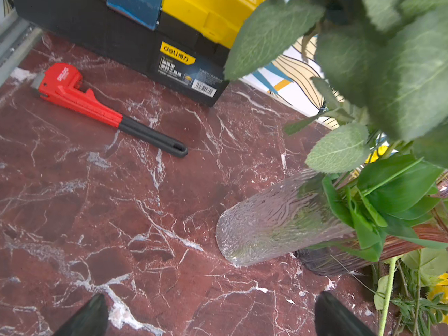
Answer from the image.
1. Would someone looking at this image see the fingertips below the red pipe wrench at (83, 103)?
yes
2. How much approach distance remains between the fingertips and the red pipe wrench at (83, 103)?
approximately 27 cm
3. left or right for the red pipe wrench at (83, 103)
left
